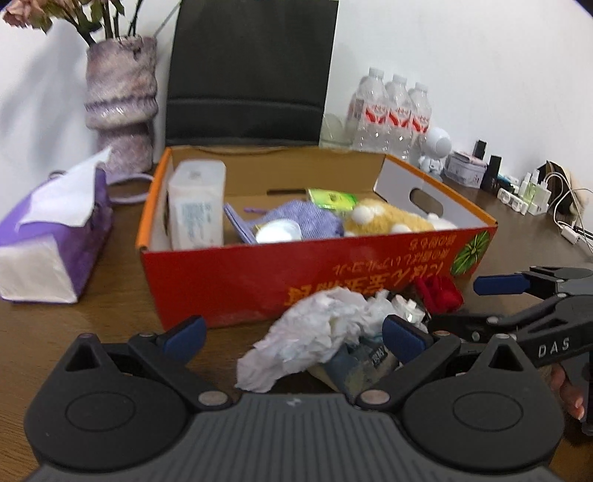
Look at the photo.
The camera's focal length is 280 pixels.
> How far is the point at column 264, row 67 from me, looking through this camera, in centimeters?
35.6
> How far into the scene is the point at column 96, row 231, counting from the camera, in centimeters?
21.2
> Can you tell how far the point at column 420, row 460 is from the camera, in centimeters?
3.7
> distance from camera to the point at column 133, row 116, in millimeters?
334
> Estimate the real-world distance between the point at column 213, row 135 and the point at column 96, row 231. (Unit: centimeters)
24.9
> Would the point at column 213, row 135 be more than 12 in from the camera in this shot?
Yes.
